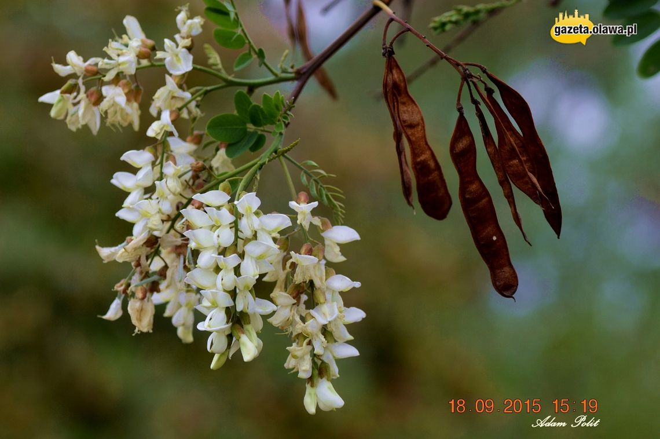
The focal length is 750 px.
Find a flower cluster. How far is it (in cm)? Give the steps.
Position in the image: (125, 81)
Opposite edges: (51, 111), (192, 55)
Apparent size = √((192 - 51)² + (111 - 55)²) = 152 px
True size ≈ 7.7 cm
Depth = focal length · true size / apparent size = 750 · 7.7 / 152 = 38.0 cm
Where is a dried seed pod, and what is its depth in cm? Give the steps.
Position in the image: (481, 211)
Opposite edges: (460, 112), (508, 296)
Apparent size = √((508 - 460)² + (296 - 112)²) = 190 px
True size ≈ 8.3 cm
Depth = focal length · true size / apparent size = 750 · 8.3 / 190 = 32.8 cm
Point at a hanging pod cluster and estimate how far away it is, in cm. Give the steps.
Position in the image: (472, 190)
Opposite edges: (391, 47), (527, 241)
Apparent size = √((527 - 391)² + (241 - 47)²) = 237 px
True size ≈ 10.4 cm
Depth = focal length · true size / apparent size = 750 · 10.4 / 237 = 32.9 cm
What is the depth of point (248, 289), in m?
0.321
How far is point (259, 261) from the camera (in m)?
0.322
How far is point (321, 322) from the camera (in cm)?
33.7
